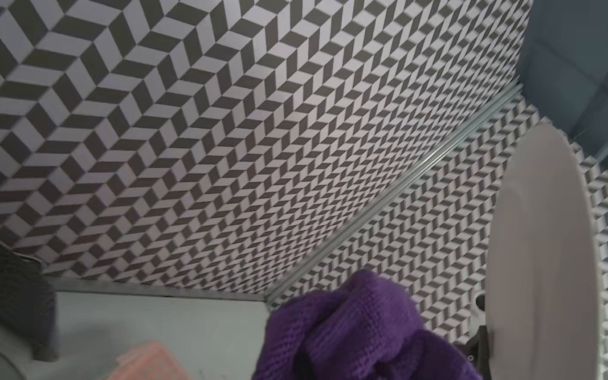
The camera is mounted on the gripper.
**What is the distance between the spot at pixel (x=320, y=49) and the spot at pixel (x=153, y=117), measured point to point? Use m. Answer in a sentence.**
In the real scene, the spot at pixel (x=320, y=49) and the spot at pixel (x=153, y=117) are separated by 0.244 m, point to point.

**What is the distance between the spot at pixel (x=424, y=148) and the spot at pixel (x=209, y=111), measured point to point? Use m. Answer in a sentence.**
In the real scene, the spot at pixel (x=424, y=148) and the spot at pixel (x=209, y=111) are separated by 0.623 m, point to point.

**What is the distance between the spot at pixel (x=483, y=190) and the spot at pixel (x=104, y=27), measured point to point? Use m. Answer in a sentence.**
In the real scene, the spot at pixel (x=483, y=190) and the spot at pixel (x=104, y=27) are separated by 0.827 m, point to point.

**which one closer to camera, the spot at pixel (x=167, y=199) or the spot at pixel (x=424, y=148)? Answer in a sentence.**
Of the spot at pixel (x=167, y=199) and the spot at pixel (x=424, y=148), the shallower in depth is the spot at pixel (x=167, y=199).

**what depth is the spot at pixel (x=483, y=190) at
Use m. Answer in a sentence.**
The distance between the lens and the spot at pixel (x=483, y=190) is 0.769 m.

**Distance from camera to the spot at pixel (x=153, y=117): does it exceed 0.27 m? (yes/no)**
Yes

